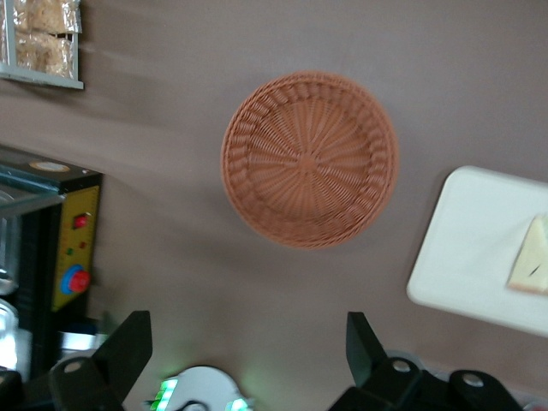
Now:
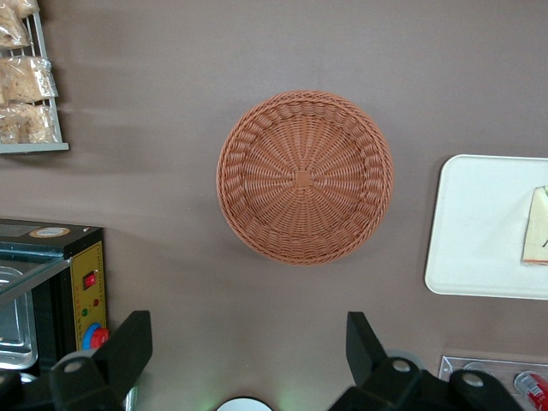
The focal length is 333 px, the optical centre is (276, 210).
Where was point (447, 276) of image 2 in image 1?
[430, 287]
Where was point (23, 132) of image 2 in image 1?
[41, 62]
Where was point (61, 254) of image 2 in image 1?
[56, 189]
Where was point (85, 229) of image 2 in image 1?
[84, 170]
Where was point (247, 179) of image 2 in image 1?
[252, 151]
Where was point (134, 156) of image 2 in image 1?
[145, 108]
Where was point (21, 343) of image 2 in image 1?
[5, 270]
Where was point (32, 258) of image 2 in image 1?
[27, 186]
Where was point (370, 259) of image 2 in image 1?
[358, 254]
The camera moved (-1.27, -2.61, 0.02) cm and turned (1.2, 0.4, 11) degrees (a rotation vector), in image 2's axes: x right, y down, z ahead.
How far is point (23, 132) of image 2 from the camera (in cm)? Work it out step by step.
Same point in image 1: (41, 62)
Lens distortion: small
With the camera's turn undone = (41, 62) rotated by (-1.2, -0.4, -11) degrees = (16, 117)
Shift in y = 117 - 132 = -15 px
Pixels from centre = 117 - 210 = -93 px
Depth = (focal length * move down - pixels from centre * move ahead) / shift = (333 * (-2.61) - (-93) * 0.02) / (-15) = (-869.13 - (-1.86)) / (-15) = -867.27 / (-15) = 57.8 cm
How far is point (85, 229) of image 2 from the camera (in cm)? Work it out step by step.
Same point in image 1: (84, 170)
Lens distortion: small
With the camera's turn undone = (84, 170) rotated by (-1.2, -0.4, -11) degrees = (78, 215)
Shift in y = 215 - 229 = -14 px
Pixels from centre = 215 - 210 = 5 px
Depth = (focal length * move down - pixels from centre * move ahead) / shift = (333 * (-2.61) - 5 * 0.02) / (-14) = (-869.13 - 0.1) / (-14) = -869.23 / (-14) = 62.1 cm
